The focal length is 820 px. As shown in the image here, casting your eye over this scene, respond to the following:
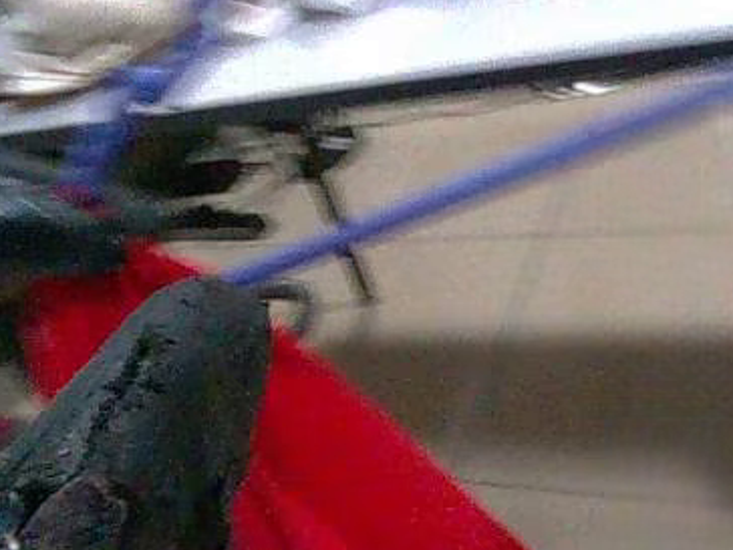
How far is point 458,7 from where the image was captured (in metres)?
0.471

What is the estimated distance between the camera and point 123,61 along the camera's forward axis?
58.3 cm

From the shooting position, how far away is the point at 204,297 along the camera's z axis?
0.305 ft

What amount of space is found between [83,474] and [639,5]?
39.3 centimetres

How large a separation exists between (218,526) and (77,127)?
524 mm

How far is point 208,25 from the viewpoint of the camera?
22.52 inches

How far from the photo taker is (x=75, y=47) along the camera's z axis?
59.3 cm

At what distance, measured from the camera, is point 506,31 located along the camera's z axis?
43.0 centimetres

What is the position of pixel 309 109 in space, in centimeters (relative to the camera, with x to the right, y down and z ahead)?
(-3.3, -9.7, 48.3)

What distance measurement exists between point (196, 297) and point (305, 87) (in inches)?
15.59

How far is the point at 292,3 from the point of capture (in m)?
0.542

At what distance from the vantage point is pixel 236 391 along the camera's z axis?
3.54 inches

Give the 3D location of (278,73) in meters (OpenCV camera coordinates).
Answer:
(-0.052, -0.120, 0.495)

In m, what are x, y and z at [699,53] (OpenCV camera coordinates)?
(0.160, -0.107, 0.376)

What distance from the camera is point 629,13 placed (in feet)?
1.285
